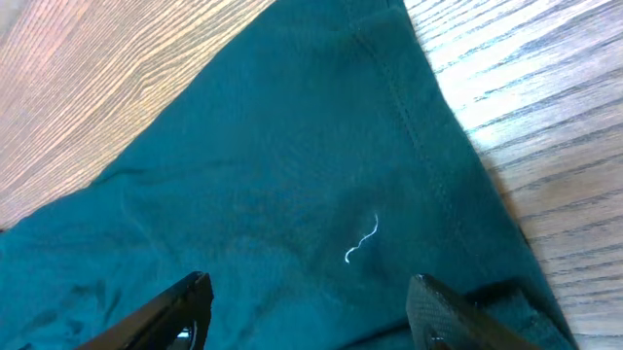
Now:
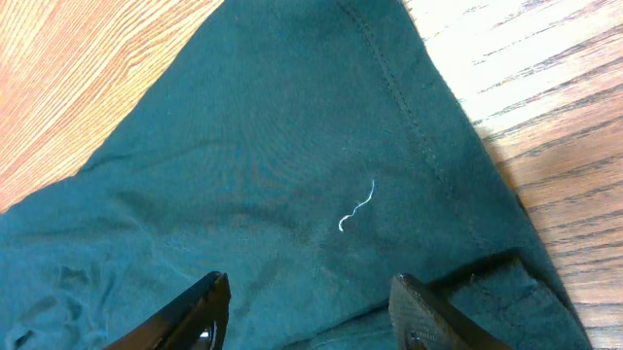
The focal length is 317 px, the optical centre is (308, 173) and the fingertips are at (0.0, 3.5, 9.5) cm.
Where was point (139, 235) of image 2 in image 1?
[147, 252]
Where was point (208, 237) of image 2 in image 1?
[216, 258]
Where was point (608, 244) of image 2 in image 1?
[606, 277]
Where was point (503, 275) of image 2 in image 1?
[505, 305]
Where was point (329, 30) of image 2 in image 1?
[347, 64]
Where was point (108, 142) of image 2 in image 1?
[122, 157]
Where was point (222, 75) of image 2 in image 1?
[239, 99]
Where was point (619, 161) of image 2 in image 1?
[615, 198]
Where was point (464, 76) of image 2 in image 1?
[466, 110]
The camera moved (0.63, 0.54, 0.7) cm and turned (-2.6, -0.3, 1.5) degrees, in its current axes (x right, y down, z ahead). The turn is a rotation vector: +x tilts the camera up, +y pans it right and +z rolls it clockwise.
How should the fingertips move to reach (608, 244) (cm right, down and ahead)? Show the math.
Match in image 1: (606, 277)
Lens distortion: small
Without the rotation = (606, 277) rotated by (2.6, 0.3, -1.5) degrees = (608, 254)
Shift in y = 254 - 244 = 10 px
Pixels from centre = 254 - 173 = 81 px
Depth = (focal length · move down - pixels from centre · move ahead) / shift = (317 · 0.54 - 81 · 0.7) / 10 = (171.18 - 56.7) / 10 = 114.48 / 10 = 11.4 cm
Right of the camera = (x - centre x) · depth / focal length = (608 - 308) · 11.4 / 317 = 10.8 cm
Down from the camera = (y - centre y) · depth / focal length = (244 - 173) · 11.4 / 317 = 2.6 cm
From the fingertips = (right, down, depth) - fingertips = (10.8, 2.6, 11.4) - (0.0, 3.5, 9.5) = (10.8, -0.9, 1.9) cm
Would closing now pinch that exact spot? no
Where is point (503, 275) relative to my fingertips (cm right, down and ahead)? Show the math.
Match in image 1: (505, 305)
Lens distortion: small
Without the rotation = (505, 305) rotated by (2.6, 0.3, -1.5) degrees = (507, 284)
Shift in y = 284 - 275 = 9 px, too small to triangulate
Depth by eye ≈ 13.0 cm
Right of the camera = (x - centre x) · depth / focal length = (503 - 308) · 13.0 / 317 = 8.0 cm
Down from the camera = (y - centre y) · depth / focal length = (275 - 173) · 13.0 / 317 = 4.2 cm
From the fingertips = (right, down, depth) - fingertips = (8.0, 4.2, 13.0) - (0.0, 3.5, 9.5) = (8.0, 0.7, 3.5) cm
Would closing now pinch that exact spot? no
